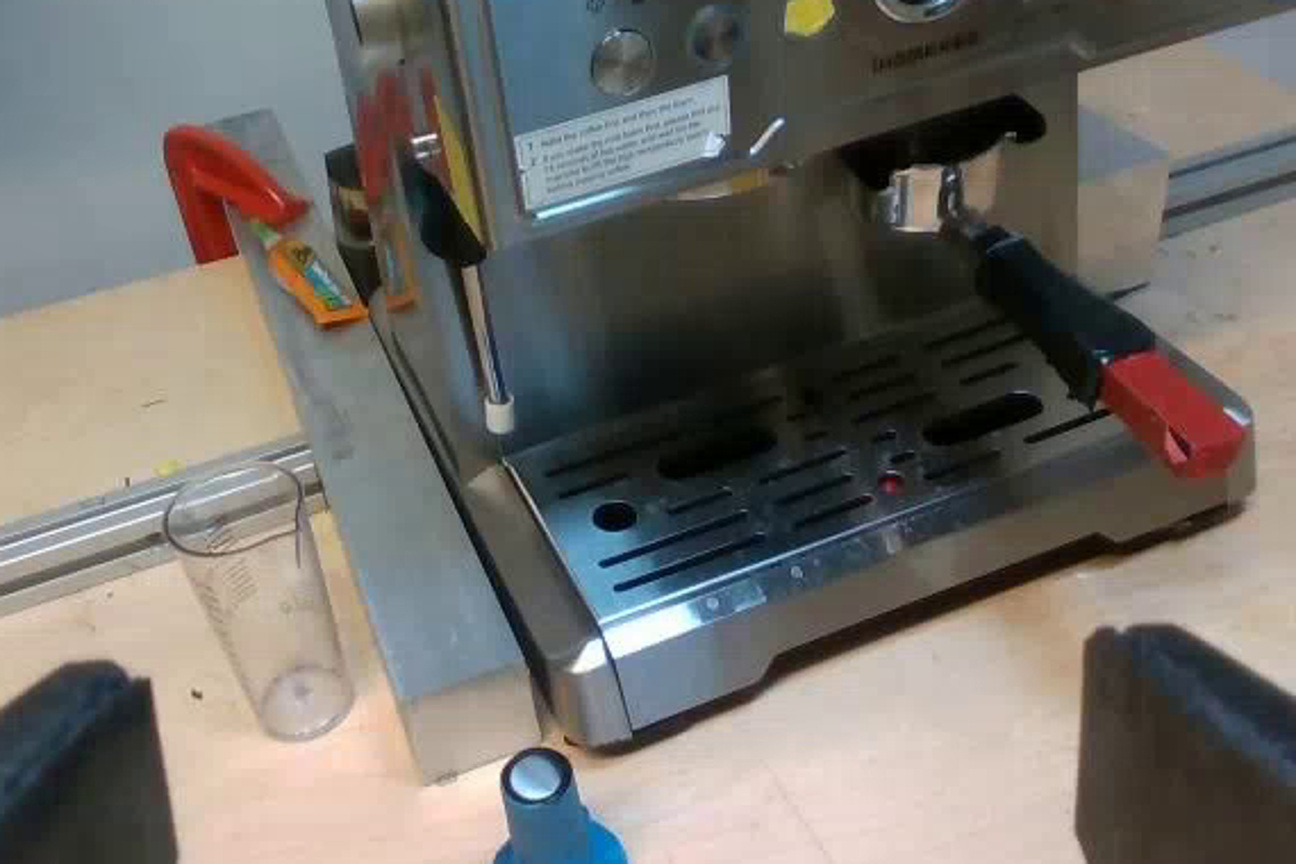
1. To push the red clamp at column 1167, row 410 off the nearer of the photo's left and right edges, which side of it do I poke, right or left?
left
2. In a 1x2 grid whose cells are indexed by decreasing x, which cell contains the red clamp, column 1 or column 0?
column 0
